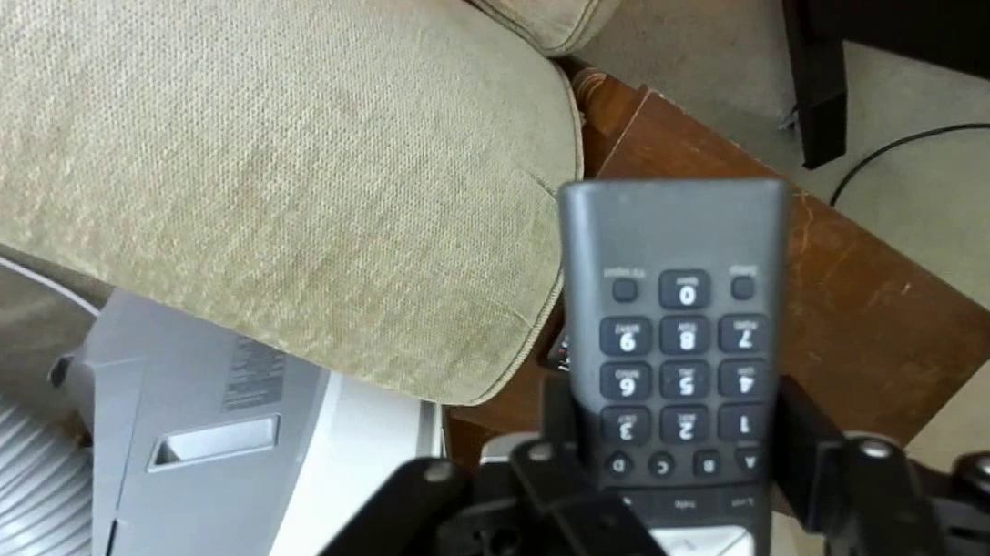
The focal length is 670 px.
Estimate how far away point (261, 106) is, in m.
0.413
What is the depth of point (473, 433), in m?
1.366
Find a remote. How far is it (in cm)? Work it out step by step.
Location: (675, 242)
Endpoints: (569, 371), (777, 371)
Size in pixels = 777 - 569 = 208 px
Physical size ≈ 4.6 cm
Distance from the camera = focal length · physical size / size in pixels = 670 · 4.6 / 208 = 14.8 cm
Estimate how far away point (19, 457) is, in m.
0.572
